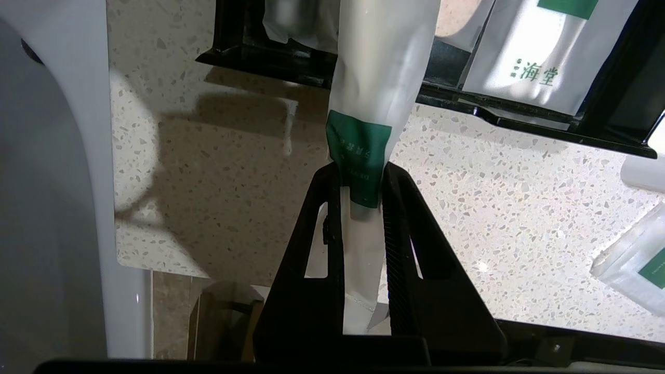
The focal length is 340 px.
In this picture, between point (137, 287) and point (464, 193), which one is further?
point (137, 287)

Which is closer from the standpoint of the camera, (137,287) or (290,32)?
(290,32)

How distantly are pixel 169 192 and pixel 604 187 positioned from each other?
0.29 meters

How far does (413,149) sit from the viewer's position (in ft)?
0.69

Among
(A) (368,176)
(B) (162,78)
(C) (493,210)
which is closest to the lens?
(A) (368,176)

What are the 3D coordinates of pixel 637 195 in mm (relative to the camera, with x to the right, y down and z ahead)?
(211, 3, 230)

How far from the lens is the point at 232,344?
1.30 metres

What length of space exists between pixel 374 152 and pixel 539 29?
0.380 feet

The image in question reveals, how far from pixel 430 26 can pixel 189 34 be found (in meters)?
0.13

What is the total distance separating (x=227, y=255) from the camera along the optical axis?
0.782 feet

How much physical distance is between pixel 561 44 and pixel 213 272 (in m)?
0.25

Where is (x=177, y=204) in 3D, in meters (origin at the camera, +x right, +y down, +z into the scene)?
(-0.101, 0.009, 0.219)

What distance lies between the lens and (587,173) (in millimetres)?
222

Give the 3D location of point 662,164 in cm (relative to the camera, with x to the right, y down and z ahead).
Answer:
(22.0, -1.7, 22.2)

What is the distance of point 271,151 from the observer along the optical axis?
20.5 centimetres

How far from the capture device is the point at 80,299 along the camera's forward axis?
1.885 ft

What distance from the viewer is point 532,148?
0.699ft

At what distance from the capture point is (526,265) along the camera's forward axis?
0.829 ft

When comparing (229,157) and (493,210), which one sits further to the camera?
(493,210)

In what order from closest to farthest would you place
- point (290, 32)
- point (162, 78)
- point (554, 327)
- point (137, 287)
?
point (290, 32) → point (162, 78) → point (554, 327) → point (137, 287)

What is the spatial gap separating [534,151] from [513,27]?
0.09 meters

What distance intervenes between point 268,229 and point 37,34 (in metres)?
0.37

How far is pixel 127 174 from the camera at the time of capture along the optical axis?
0.684 feet
